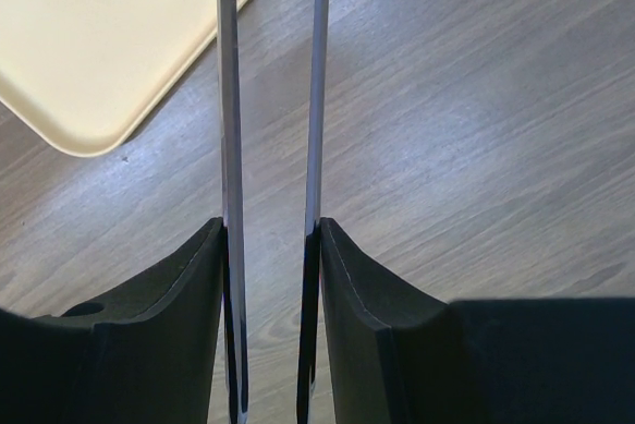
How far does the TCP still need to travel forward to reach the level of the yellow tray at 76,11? Estimated 15.3 centimeters.
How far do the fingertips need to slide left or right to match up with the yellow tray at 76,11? Roughly 11.8 centimeters left for the yellow tray at 76,11.
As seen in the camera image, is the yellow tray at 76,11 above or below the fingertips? The yellow tray at 76,11 appears above the fingertips in the camera image.
